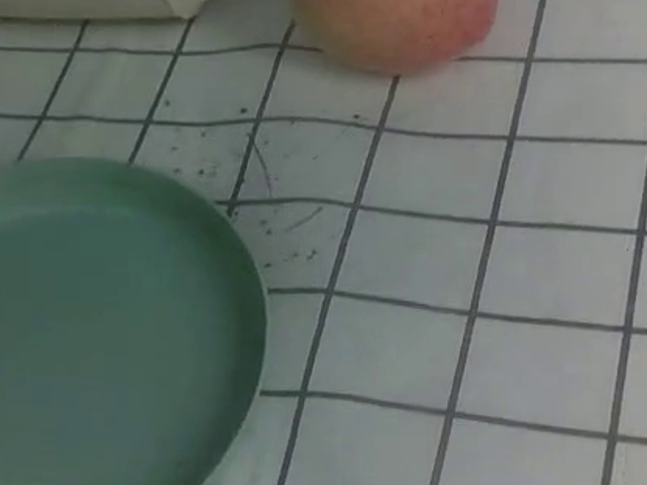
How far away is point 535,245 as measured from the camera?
482 mm

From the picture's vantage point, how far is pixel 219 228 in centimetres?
49.1

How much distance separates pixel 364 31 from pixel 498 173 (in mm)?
69

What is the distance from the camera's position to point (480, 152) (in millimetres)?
513

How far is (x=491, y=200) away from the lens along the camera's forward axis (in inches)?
19.62

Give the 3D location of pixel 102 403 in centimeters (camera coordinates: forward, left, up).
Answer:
(46.7, 7.4, -5.4)

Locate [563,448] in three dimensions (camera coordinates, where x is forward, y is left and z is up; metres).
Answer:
(0.430, -0.071, -0.061)

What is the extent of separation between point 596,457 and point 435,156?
0.443 ft

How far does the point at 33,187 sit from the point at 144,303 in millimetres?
73

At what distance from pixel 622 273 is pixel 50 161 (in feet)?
0.689

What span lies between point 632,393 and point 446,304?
0.066 metres

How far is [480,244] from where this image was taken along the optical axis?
0.487m

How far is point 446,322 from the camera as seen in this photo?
46.8cm

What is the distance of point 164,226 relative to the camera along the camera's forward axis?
20.04 inches

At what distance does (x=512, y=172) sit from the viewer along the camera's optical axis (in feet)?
1.657

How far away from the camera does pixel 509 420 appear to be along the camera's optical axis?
44.0cm

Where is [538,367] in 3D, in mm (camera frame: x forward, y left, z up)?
(450, -66, -39)
